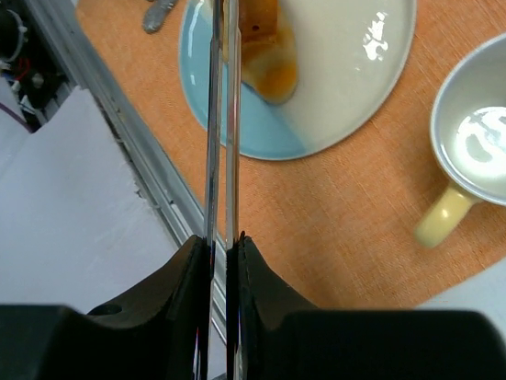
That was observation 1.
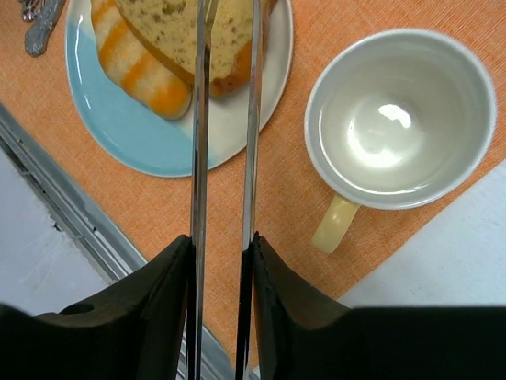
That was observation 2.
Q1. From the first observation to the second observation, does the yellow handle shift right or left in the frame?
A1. Left

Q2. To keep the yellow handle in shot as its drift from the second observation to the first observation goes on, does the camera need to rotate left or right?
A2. Right

